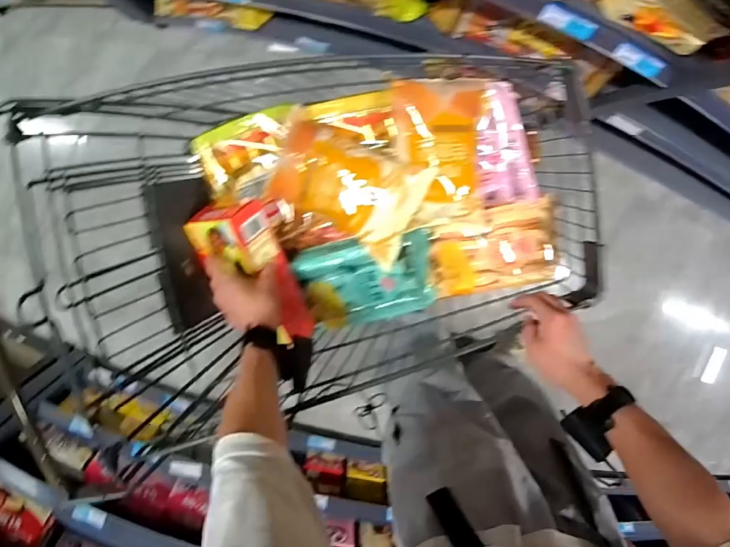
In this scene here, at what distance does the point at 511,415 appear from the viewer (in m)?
0.819

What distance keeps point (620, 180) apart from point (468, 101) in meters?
0.827

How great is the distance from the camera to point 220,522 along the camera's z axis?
0.957ft

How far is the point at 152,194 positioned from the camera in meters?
0.589

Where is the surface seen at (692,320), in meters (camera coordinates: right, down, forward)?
(1.308, 0.187, 1.432)

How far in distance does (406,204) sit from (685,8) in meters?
0.470

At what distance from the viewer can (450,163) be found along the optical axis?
0.569 metres

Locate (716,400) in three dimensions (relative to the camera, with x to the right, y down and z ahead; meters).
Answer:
(1.659, 0.617, 1.572)

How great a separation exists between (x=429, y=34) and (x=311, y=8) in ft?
0.819

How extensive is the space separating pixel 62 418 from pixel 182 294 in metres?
0.759

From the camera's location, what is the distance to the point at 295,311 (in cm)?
68.9

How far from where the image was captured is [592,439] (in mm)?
411

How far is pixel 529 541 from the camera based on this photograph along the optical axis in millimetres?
425

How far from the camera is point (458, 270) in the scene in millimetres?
682

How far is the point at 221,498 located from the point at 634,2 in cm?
73.7

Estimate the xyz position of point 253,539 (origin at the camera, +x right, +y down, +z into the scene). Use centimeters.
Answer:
(-8.9, 19.2, 27.7)

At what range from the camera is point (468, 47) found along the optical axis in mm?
795

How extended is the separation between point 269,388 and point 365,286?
0.264 m
